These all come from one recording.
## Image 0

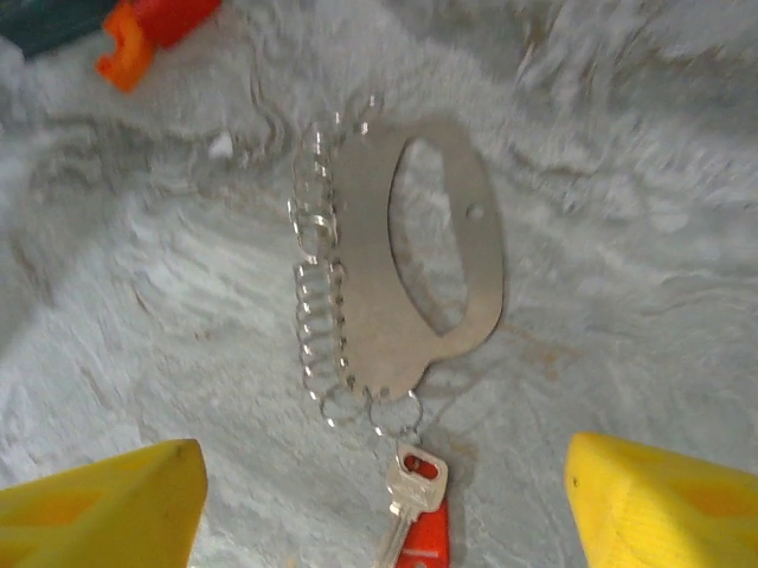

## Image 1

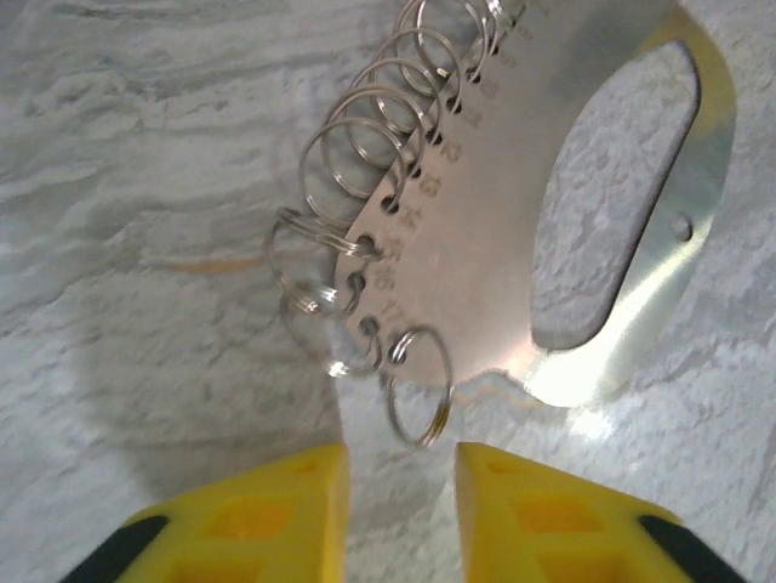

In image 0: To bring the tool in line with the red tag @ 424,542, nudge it right.
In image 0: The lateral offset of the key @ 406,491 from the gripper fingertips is 10 mm to the right.
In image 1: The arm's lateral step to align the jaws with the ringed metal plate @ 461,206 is 14 mm to the right.
